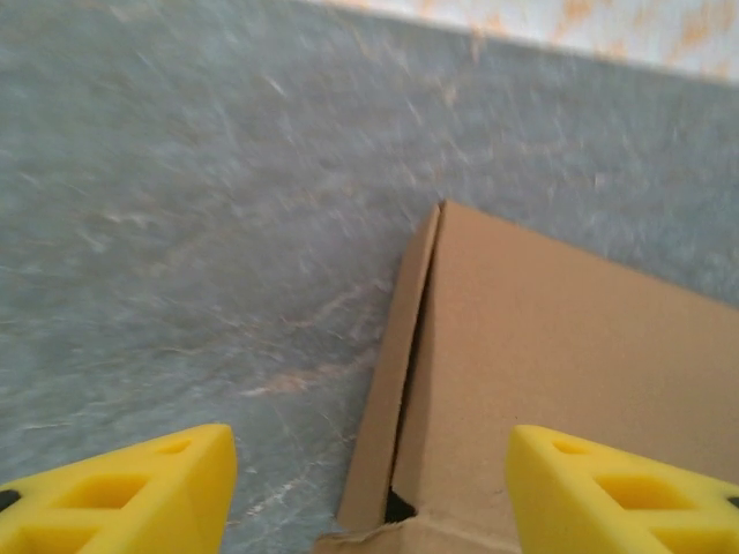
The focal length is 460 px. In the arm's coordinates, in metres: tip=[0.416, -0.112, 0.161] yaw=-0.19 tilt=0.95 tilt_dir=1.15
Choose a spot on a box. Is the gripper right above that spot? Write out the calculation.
Box: pixel (555, 346)
Where the gripper would land: (284, 479)
Offset right in the picture ~ 0.116 m
Offset up in the picture ~ 0.056 m
Picture right, in the arm's axes = (cos(yaw), sin(yaw)) = (cos(-0.19), sin(-0.19)) = (0.982, -0.189)
Picture up, in the arm's axes = (-sin(yaw), cos(yaw)) = (0.189, 0.982)
Move = offset right * picture right + offset up * picture up = 0.116 * (0.982, -0.189) + 0.056 * (0.189, 0.982) = (0.124, 0.033) m
New position = tip + move = (0.416, -0.112) + (0.124, 0.033) = (0.540, -0.079) m
Length of the move = sqrt(0.124**2 + 0.033**2) = 0.128 m
Lined up (within 0.02 m)? 0.128 >= 0.02, so no
